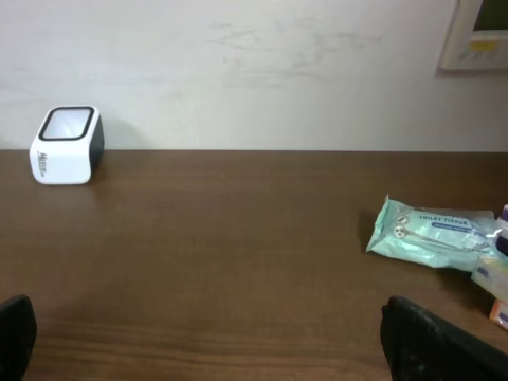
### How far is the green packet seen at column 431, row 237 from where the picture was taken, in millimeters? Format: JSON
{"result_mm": 340}

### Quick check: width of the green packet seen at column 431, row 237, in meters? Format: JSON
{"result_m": 0.058}

